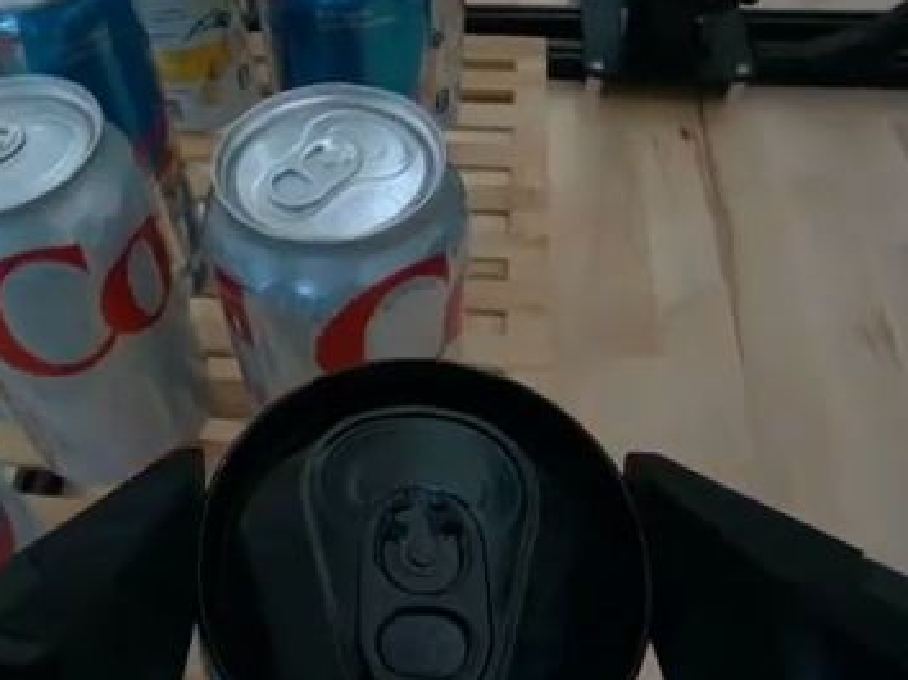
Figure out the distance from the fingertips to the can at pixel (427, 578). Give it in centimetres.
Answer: 1.4cm
